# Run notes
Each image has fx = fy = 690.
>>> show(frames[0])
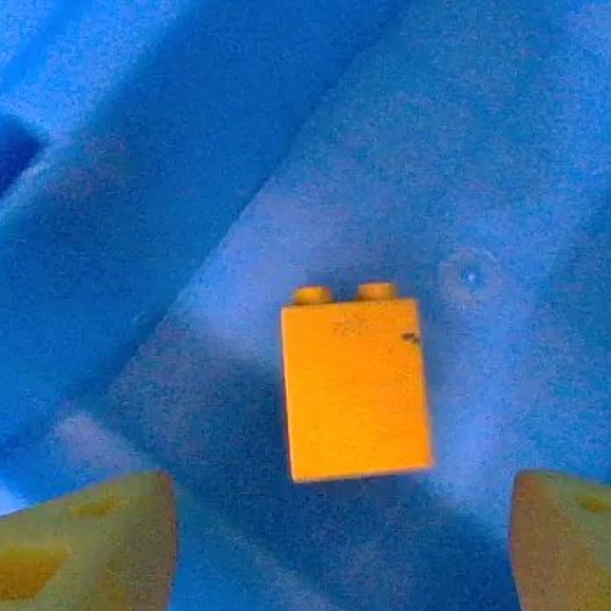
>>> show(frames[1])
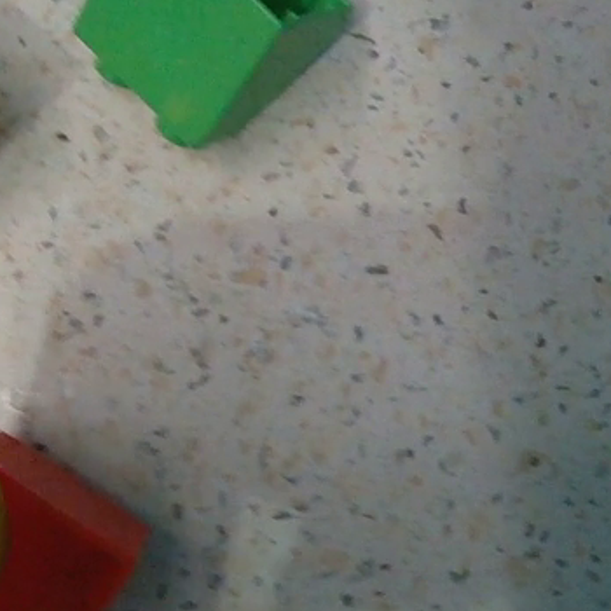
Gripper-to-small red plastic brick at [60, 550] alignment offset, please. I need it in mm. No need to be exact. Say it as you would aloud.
left: forty-three millimetres, down: fourteen millimetres
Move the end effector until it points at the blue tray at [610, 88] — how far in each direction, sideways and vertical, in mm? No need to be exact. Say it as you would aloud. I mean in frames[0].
right: eighty millimetres, up: twenty-seven millimetres
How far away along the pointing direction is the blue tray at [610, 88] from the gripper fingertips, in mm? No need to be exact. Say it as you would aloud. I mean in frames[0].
one hundred thirty-three millimetres
